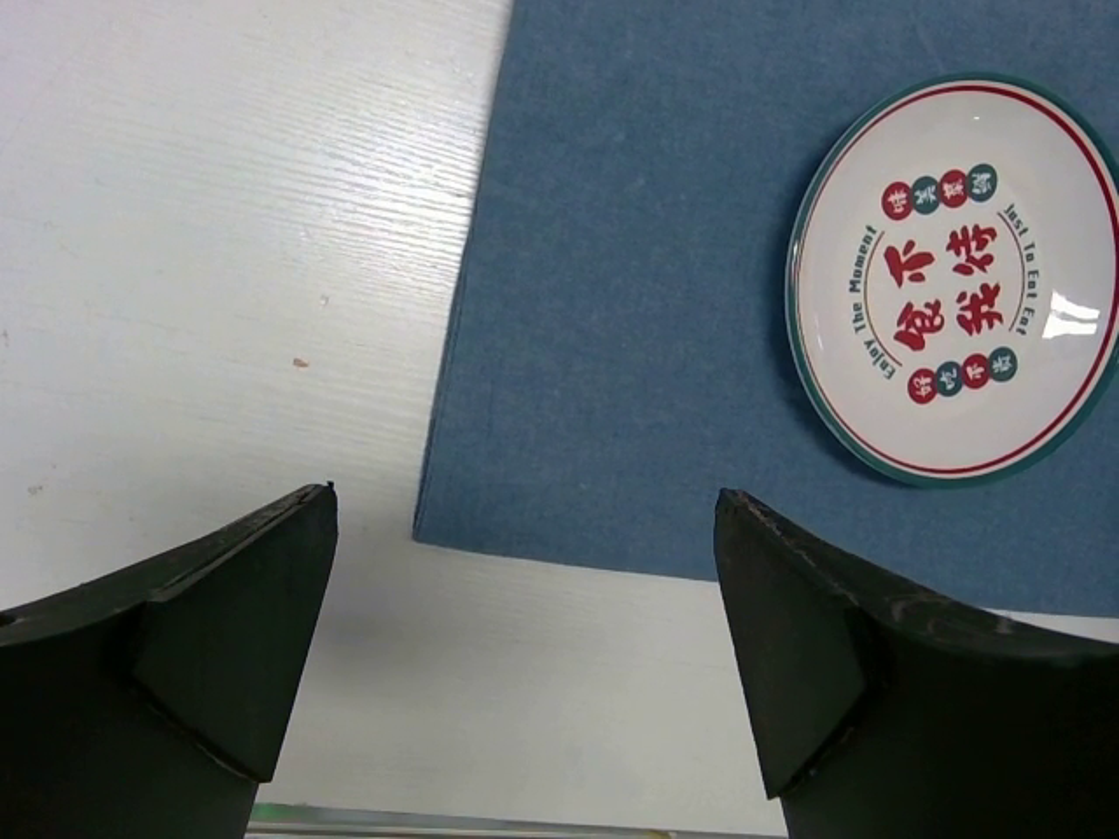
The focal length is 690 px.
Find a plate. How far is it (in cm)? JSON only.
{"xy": [953, 280], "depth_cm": 35.0}
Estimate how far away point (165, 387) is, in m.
0.289
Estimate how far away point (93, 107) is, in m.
0.270
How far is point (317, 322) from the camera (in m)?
0.297
